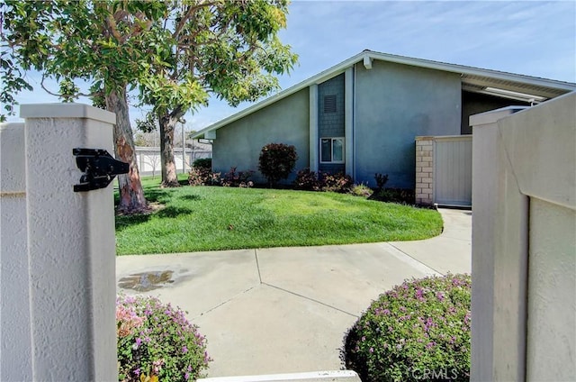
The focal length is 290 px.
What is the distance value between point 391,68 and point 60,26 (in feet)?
38.2

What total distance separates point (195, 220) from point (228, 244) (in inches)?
77.9

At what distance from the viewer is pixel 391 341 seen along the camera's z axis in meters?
2.37

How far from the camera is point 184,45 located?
27.7ft

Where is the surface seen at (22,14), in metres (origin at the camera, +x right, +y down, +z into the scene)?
(-5.58, -3.69, 6.18)

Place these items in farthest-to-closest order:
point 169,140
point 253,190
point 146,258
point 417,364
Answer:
point 169,140, point 253,190, point 146,258, point 417,364

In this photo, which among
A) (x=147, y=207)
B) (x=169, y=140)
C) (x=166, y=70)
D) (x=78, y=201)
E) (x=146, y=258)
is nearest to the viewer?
(x=78, y=201)

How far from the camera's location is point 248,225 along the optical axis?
7703mm

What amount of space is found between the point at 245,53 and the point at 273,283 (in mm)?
7507

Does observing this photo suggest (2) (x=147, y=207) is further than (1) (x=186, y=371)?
Yes

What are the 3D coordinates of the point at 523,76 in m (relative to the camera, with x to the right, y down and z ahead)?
(8.22, -4.01, 10.29)

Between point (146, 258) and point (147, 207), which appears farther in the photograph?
point (147, 207)

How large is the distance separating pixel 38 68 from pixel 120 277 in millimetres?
6049

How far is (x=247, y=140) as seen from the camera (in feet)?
49.9

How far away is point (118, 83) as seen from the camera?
21.3 ft

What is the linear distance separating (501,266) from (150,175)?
99.3ft

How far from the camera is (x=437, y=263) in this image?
212 inches

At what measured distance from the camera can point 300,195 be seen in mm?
10891

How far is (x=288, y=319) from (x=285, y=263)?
1971 mm

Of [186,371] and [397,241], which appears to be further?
[397,241]

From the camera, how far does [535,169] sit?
116cm

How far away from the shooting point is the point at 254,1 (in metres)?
7.16

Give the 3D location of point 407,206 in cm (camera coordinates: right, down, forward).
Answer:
(395, 52, 976)
